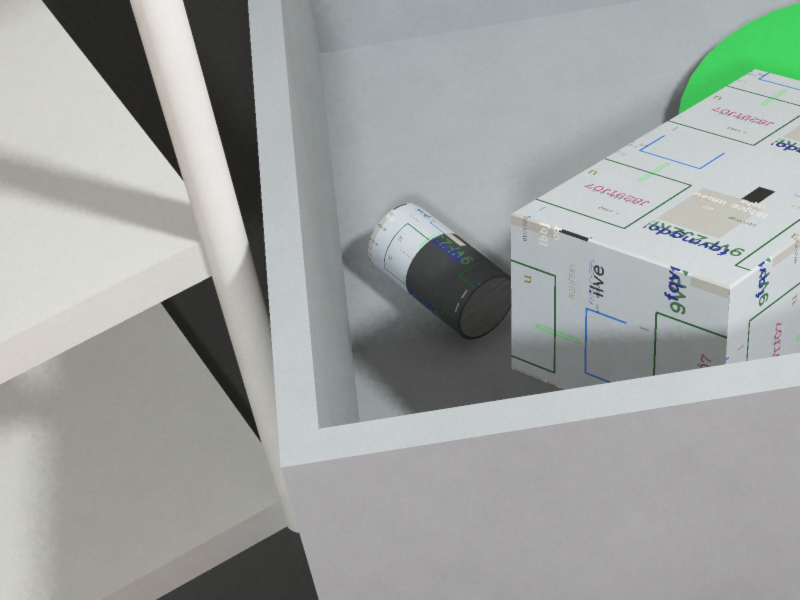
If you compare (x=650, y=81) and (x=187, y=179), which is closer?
(x=187, y=179)

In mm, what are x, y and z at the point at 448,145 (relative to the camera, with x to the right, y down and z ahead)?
(23, -73, 901)

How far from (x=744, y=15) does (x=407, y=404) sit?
28.3 centimetres

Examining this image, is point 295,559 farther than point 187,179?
Yes

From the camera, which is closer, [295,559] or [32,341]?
[32,341]

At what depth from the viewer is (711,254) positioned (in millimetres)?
656

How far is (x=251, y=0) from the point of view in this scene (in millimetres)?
725

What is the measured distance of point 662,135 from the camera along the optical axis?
74.2 centimetres

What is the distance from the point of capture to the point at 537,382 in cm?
79.8

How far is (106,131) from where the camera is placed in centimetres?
69.0

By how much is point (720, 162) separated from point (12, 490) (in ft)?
1.031

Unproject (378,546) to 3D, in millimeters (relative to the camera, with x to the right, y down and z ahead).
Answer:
(-7, 79, 609)

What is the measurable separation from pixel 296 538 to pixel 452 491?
0.617ft

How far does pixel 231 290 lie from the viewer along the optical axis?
66.0 centimetres

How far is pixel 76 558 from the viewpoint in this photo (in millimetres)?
752

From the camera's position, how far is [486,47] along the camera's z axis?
3.099 feet

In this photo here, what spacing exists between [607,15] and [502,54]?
0.189 feet
